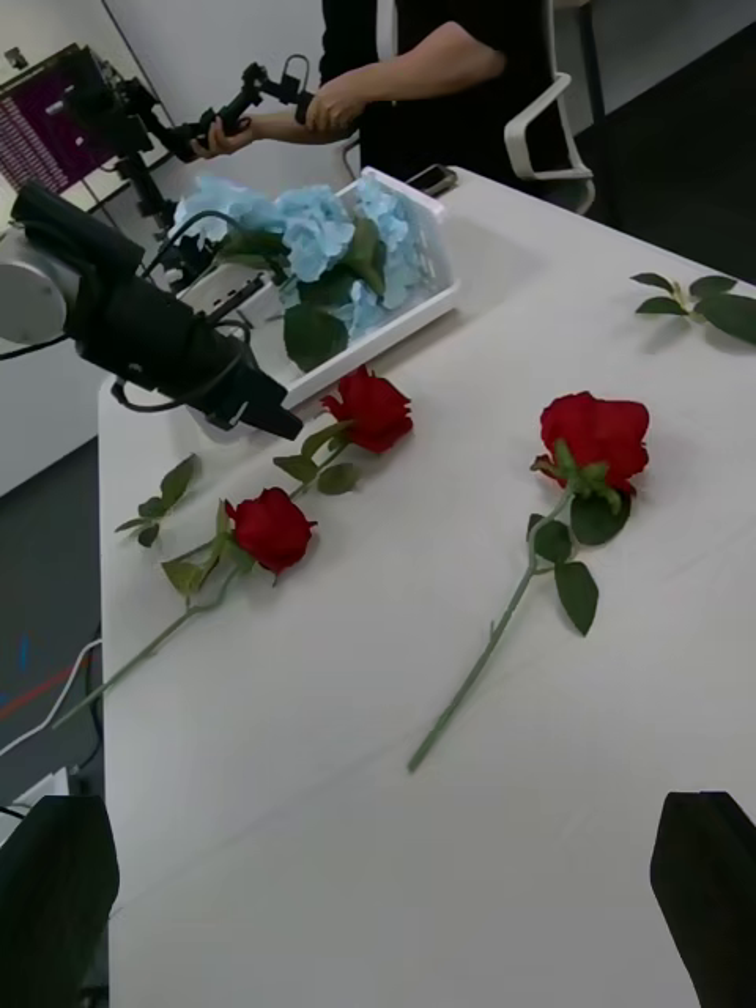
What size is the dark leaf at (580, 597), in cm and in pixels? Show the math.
Actual size ~ 4.5 cm
Edge pixels: (564, 564), (592, 621)
Size in pixels = sqrt((592 - 564)**2 + (621 - 564)**2) = 64 px
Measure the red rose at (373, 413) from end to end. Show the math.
Actual size ~ 8.4 cm
Edge pixels: (340, 381), (400, 440)
Size in pixels = sqrt((400 - 340)**2 + (440 - 381)**2) = 84 px
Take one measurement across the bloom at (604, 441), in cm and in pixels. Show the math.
Actual size ~ 7.5 cm
Edge pixels: (543, 432), (644, 448)
Size in pixels = sqrt((644 - 543)**2 + (448 - 432)**2) = 102 px
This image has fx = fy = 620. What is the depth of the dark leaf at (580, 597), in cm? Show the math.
Depth = focal length * actual size / size in pixels = 620 * 4.5 / 64 = 43.6 cm
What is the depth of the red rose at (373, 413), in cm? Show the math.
Depth = focal length * actual size / size in pixels = 620 * 8.4 / 84 = 62.0 cm
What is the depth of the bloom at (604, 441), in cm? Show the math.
Depth = focal length * actual size / size in pixels = 620 * 7.5 / 102 = 45.6 cm
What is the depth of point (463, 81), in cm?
116.5
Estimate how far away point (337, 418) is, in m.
0.63
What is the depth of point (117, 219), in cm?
209.5
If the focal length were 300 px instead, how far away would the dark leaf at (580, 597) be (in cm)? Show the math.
Depth = focal length * actual size / size in pixels = 300 * 4.5 / 64 = 21.1 cm
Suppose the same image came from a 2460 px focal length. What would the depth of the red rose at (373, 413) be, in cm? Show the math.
Depth = focal length * actual size / size in pixels = 2460 * 8.4 / 84 = 246.0 cm
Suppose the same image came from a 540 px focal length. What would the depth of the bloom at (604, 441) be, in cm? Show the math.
Depth = focal length * actual size / size in pixels = 540 * 7.5 / 102 = 39.7 cm
